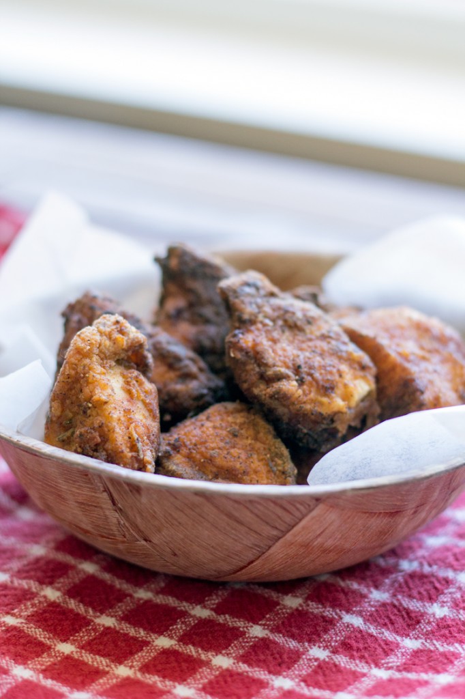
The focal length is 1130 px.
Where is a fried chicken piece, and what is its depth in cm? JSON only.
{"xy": [296, 363], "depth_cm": 40.4}
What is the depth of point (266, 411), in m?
0.400
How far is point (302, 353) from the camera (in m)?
0.409
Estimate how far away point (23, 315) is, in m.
0.480
